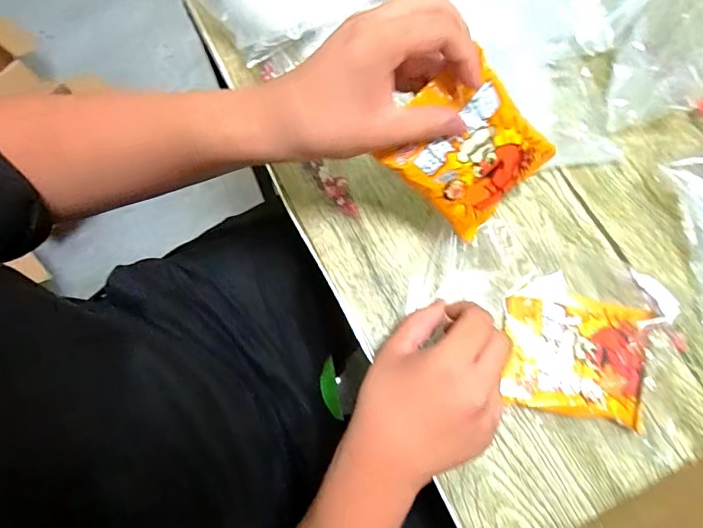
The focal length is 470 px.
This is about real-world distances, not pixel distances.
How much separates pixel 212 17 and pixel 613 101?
0.37 meters

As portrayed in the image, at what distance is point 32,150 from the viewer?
293 mm

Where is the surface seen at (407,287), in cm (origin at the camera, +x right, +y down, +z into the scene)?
(4.5, 1.9, 38.2)

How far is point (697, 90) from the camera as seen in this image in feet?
1.31

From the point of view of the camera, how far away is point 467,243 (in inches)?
15.13

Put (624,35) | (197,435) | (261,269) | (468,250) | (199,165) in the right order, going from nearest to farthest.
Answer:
(199,165) → (197,435) → (468,250) → (624,35) → (261,269)

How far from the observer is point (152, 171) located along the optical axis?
30.9 centimetres

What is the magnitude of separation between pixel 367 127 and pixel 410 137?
0.094 ft

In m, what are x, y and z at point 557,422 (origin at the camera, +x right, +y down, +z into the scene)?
(0.156, 0.119, 0.357)

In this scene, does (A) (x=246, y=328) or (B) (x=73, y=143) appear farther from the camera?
(A) (x=246, y=328)

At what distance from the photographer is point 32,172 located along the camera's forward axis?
0.29m

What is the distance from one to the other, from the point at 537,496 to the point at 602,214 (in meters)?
0.23

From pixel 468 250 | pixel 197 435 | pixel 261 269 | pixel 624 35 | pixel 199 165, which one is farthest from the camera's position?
pixel 261 269

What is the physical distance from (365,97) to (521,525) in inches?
12.44

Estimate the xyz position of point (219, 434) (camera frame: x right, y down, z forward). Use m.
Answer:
(-0.102, 0.131, 0.359)

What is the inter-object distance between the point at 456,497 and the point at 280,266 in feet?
0.99

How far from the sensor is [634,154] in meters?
0.42

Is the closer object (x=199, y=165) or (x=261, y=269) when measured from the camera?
(x=199, y=165)

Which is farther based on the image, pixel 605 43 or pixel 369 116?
pixel 605 43

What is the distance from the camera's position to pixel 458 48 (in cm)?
26.4

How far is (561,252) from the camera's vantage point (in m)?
0.40

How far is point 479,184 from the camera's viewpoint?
0.33 metres

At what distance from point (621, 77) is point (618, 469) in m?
0.31
